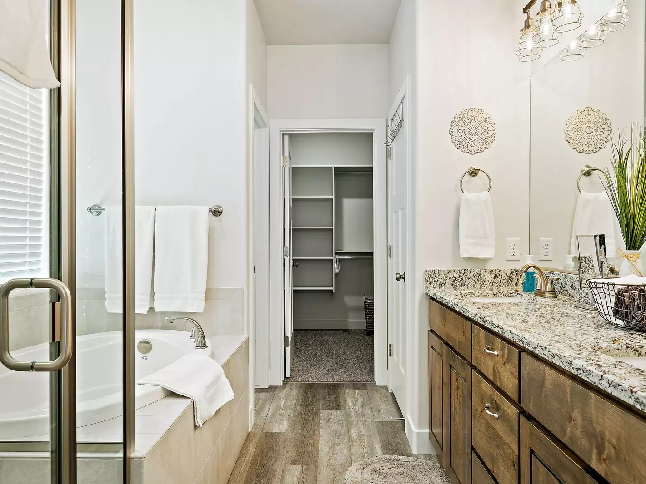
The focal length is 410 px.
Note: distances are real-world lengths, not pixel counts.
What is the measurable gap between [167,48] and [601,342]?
2617 millimetres

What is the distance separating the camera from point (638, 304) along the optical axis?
3.79ft

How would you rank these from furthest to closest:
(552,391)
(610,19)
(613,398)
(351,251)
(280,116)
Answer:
(351,251), (280,116), (610,19), (552,391), (613,398)

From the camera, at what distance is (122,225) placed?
1.13 meters

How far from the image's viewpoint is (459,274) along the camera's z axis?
2.26 m

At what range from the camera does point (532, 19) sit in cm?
203

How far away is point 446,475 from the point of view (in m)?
2.01

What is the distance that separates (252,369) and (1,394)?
2.05 m

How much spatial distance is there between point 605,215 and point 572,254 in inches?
12.0

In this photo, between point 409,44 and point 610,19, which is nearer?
point 610,19

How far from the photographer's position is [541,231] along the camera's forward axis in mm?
2170

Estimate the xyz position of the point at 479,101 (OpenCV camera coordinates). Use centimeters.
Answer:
(86, -77, 228)

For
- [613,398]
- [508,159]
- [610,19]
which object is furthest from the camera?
[508,159]

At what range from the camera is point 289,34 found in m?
3.13

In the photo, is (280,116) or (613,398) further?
(280,116)

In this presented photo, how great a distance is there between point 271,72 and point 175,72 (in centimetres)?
100

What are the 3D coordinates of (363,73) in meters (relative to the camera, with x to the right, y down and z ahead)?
(0.32, -1.35, 3.31)

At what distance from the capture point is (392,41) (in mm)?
3103

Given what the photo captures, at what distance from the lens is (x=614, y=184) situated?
1.64 metres

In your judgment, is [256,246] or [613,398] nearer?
[613,398]

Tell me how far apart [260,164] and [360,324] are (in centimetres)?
288

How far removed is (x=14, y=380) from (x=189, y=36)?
2327mm

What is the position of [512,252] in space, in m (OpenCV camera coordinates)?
(1.05, 0.06, 2.30)
